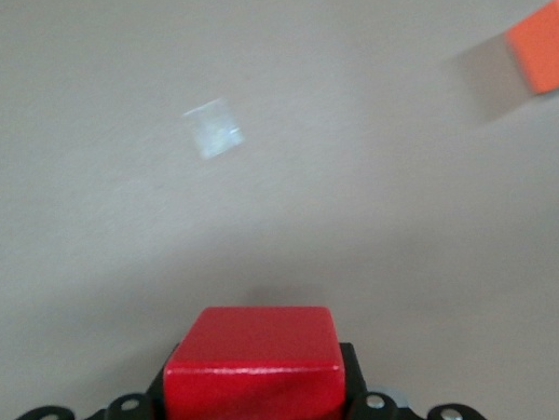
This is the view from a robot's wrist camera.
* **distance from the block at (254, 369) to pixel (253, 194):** 14 cm.
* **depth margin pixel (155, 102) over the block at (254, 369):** 12 cm.
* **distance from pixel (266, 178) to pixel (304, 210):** 3 cm.
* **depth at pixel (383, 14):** 26 cm.
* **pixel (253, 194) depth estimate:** 24 cm.
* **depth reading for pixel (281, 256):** 24 cm.
